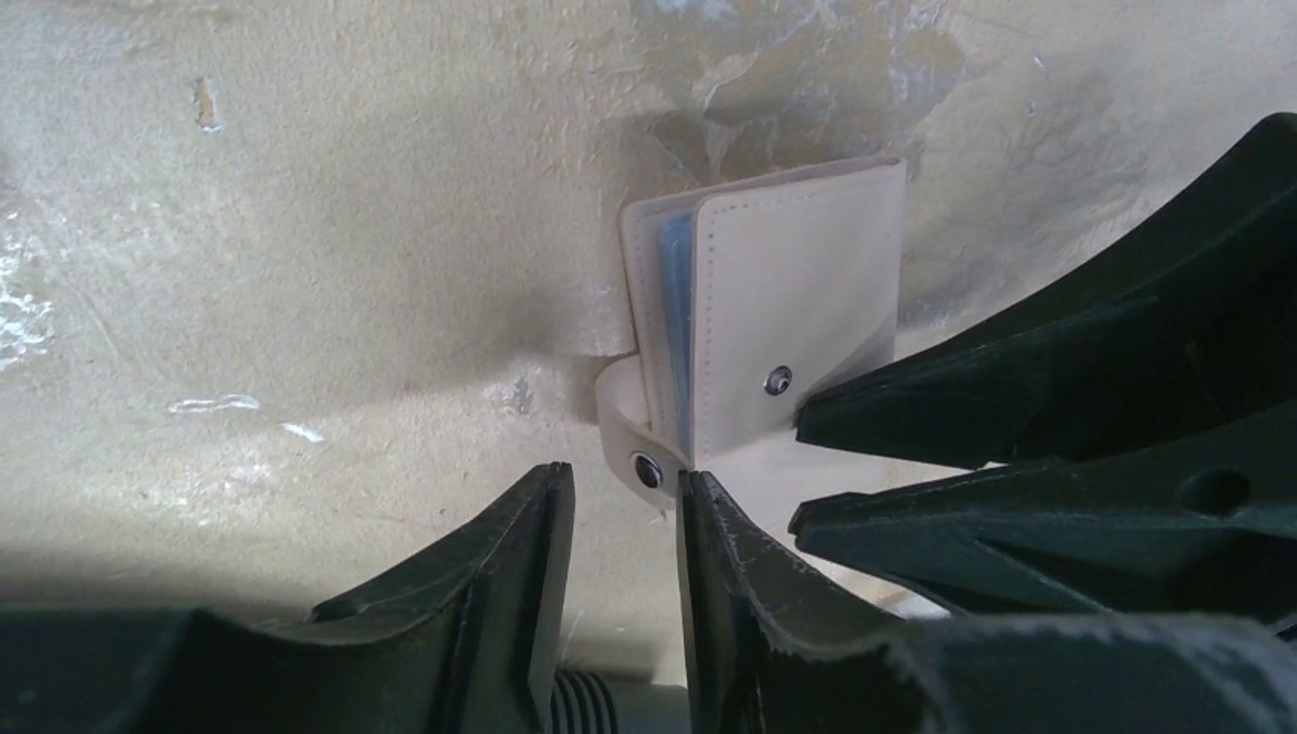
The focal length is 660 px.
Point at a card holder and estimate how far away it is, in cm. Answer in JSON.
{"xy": [763, 256], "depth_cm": 15.7}
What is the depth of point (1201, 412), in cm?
15.2
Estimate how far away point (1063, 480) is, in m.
0.129
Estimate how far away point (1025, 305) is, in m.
0.160
